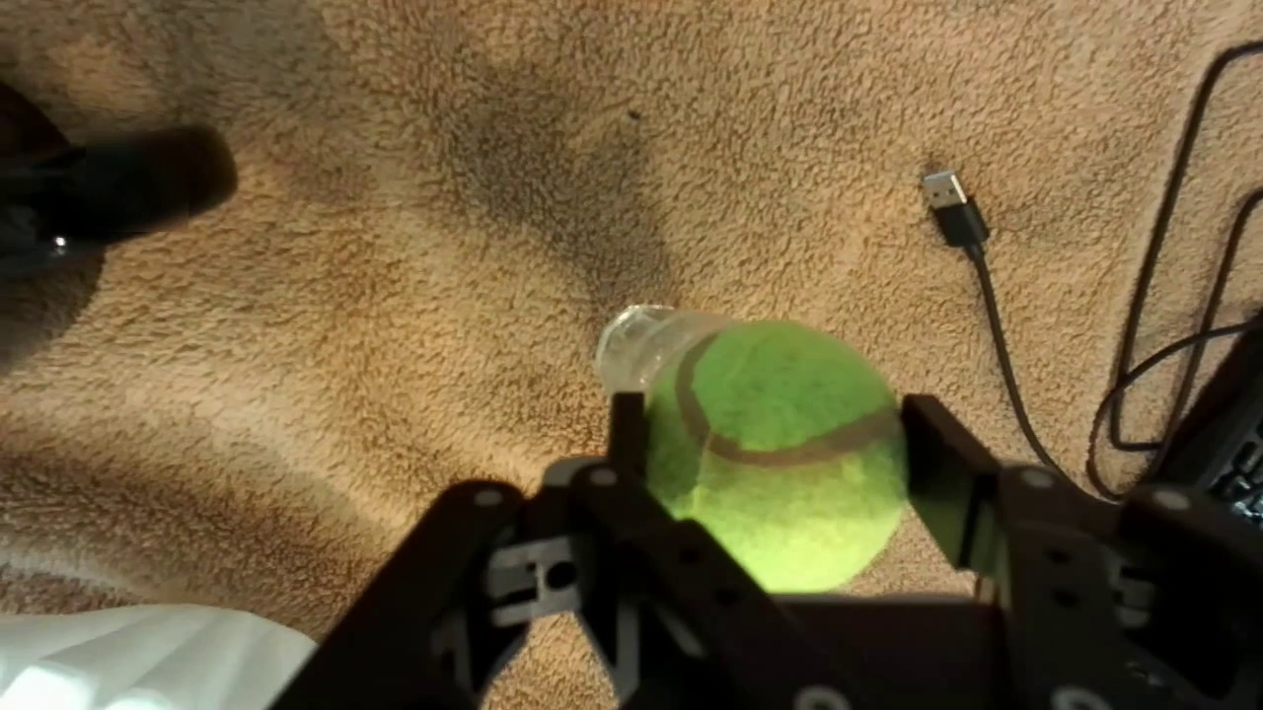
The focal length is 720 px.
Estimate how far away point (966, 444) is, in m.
0.137
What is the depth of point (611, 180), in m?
0.218
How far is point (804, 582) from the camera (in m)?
0.145
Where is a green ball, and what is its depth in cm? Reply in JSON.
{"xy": [778, 450], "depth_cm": 14.1}
